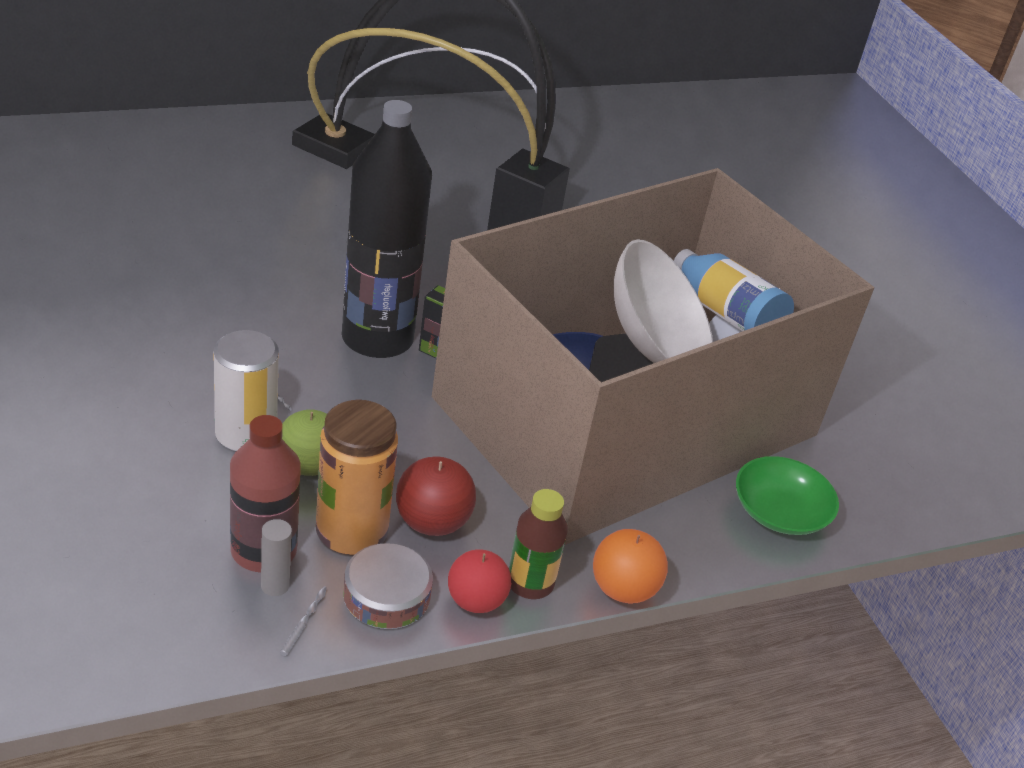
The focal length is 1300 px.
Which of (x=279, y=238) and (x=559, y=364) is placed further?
(x=279, y=238)

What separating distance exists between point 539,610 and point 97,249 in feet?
2.487

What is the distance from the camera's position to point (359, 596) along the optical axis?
1.230 metres

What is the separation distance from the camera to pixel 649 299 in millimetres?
1465

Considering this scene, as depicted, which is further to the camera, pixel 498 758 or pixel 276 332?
pixel 498 758

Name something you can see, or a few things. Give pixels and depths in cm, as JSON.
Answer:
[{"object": "bowl", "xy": [786, 495], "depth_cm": 145.9}]

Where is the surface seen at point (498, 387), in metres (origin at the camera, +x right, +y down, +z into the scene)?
(-0.014, 0.004, 1.376)

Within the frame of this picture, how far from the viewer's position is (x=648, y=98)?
2145mm

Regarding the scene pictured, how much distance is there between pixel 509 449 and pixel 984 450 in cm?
60.0

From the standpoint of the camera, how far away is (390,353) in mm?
1550

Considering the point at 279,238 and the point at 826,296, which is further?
the point at 279,238

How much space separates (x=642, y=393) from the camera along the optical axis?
1.268 metres

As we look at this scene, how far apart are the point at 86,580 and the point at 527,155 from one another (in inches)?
32.61

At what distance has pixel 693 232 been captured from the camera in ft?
5.257

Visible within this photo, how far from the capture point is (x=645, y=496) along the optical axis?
4.588 feet

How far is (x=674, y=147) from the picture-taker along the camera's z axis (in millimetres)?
2032

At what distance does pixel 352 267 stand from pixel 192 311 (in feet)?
0.735

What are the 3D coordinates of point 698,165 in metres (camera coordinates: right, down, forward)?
(0.286, -0.336, 2.000)
